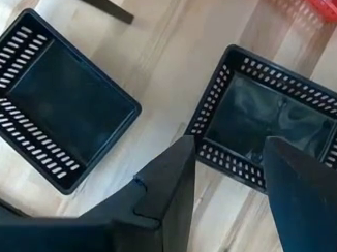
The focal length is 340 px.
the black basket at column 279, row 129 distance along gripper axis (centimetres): 23
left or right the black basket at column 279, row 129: right
